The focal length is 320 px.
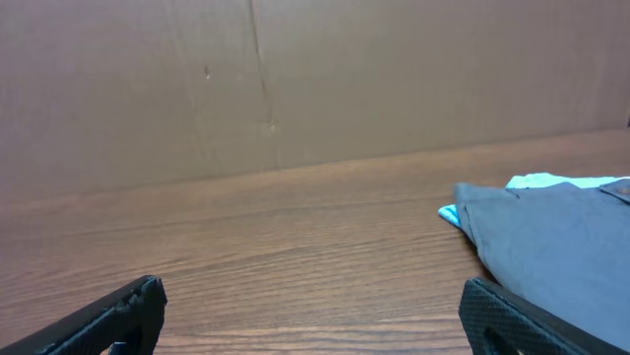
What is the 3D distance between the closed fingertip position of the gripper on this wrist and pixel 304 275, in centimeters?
28.3

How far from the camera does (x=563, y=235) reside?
0.993 feet

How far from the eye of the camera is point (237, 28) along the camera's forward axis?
1.815 feet

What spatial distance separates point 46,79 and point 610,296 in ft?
2.79

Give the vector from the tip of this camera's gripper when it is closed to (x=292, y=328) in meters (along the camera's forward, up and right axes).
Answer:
(0.209, -0.111, -0.018)

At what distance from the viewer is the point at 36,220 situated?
604 mm

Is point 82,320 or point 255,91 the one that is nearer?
point 82,320

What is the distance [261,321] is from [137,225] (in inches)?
12.86

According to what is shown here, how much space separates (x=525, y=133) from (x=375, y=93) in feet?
1.01

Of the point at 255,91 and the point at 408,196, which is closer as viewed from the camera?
the point at 408,196

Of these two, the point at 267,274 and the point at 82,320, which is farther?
the point at 267,274

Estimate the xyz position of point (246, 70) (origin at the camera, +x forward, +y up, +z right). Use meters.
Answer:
(0.581, 0.192, -0.119)

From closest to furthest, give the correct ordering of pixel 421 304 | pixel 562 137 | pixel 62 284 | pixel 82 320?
pixel 82 320
pixel 421 304
pixel 62 284
pixel 562 137

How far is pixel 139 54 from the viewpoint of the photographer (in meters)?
0.57

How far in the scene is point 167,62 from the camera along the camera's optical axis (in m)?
0.58

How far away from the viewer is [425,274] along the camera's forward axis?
33.9cm

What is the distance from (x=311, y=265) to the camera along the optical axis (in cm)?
37.8

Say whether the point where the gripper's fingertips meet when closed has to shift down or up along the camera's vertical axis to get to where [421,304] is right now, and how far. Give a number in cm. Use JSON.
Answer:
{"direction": "down", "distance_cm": 8.8}

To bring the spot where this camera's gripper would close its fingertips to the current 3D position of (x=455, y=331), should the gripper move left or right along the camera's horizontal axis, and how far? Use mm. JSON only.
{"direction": "right", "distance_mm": 124}

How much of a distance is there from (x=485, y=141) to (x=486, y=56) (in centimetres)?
16.0

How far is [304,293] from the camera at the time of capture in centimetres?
34.1

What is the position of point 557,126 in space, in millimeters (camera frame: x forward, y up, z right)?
(610, 95, 474)

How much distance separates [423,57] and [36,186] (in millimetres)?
842

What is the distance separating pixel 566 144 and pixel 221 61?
2.076 ft

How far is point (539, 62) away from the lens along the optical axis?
56.4 centimetres

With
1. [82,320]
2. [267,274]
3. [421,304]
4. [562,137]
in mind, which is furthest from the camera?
[562,137]

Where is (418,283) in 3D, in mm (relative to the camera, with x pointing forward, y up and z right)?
(329, -111, 110)
